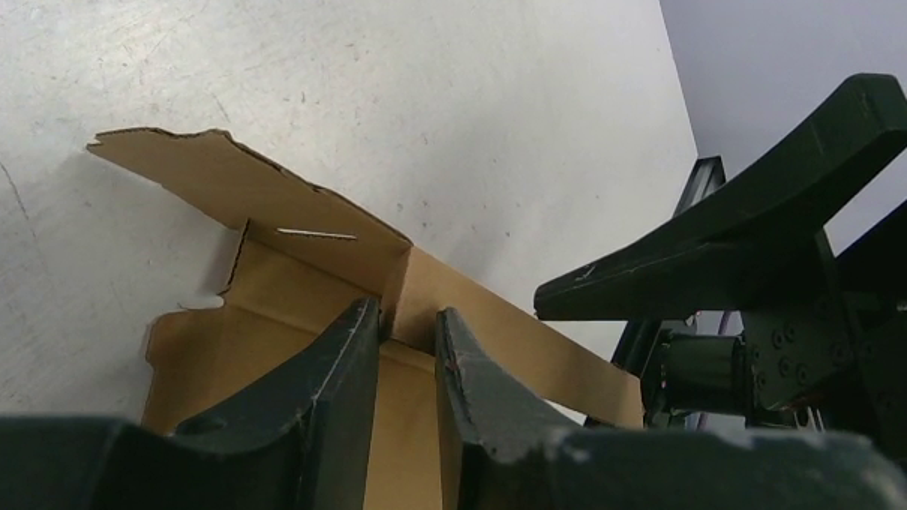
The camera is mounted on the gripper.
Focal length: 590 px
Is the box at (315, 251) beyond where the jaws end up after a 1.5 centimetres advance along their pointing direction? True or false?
True
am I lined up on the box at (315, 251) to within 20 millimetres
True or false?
False
